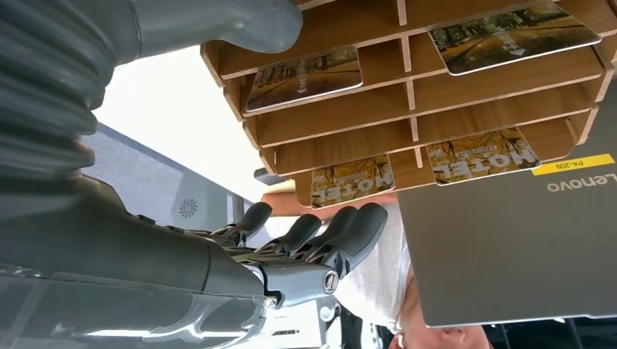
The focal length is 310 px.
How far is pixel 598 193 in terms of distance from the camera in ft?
0.917

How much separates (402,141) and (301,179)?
0.070m

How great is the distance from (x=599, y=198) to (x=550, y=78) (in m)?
0.195

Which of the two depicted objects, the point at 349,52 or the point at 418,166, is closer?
the point at 349,52

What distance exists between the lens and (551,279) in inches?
10.01

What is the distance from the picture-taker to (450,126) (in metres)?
0.185

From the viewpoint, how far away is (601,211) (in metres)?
0.271

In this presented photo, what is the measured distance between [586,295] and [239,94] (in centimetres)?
29.7

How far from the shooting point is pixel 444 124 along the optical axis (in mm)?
186

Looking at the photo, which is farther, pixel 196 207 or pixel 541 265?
pixel 196 207

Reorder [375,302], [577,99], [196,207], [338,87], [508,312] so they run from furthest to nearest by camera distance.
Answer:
[196,207], [375,302], [508,312], [577,99], [338,87]

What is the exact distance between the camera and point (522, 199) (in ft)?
0.967

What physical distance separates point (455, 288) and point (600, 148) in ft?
0.656

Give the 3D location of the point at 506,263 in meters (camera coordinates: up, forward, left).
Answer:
(-0.074, 0.270, -0.173)

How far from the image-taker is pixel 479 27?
0.430 ft

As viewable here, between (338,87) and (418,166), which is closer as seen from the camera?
(338,87)

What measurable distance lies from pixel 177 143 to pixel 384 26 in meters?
0.346

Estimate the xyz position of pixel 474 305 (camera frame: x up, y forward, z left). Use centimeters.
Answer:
(-10.6, 26.1, -14.0)

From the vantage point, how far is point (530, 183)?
30.1 centimetres

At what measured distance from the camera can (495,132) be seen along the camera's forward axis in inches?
6.99

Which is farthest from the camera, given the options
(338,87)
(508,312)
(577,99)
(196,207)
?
(196,207)

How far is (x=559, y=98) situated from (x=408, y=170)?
90 mm

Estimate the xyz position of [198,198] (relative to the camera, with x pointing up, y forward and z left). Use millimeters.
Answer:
(-93, 1438, 501)
